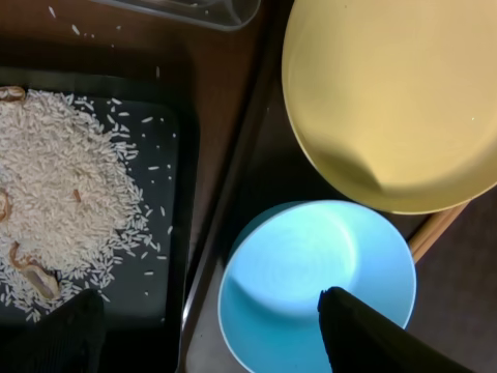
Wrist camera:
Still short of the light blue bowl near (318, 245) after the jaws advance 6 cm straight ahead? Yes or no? yes
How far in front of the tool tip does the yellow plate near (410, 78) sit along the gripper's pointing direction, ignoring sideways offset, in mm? roughly 158 mm
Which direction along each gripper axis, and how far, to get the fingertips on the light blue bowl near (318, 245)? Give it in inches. right 3.0 in, down 2.7 in and forward 4.8 in
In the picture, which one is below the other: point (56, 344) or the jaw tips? point (56, 344)
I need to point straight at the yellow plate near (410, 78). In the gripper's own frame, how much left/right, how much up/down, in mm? right 132 mm and up 40 mm
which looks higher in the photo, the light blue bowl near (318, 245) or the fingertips the light blue bowl near (318, 245)
